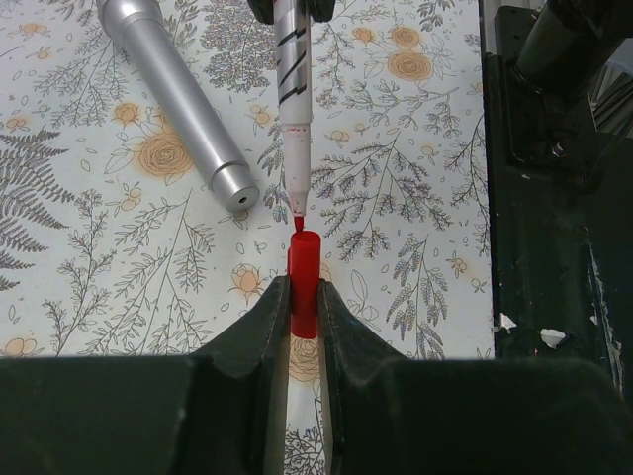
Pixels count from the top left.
- closest to cam between point (406,270) and point (468,150)?
- Point (406,270)
- Find the depth of point (547,282).
- 25.0 cm
- How far away does point (178,129) sit from the point where this was shot?
- 26.8 cm
- Farther one, point (113,352) or point (148,65)?
- Point (148,65)
- Let me know the depth of point (503,270).
- 25.3 cm
- How far is point (178,129) to point (503,270)?
- 23.9 cm
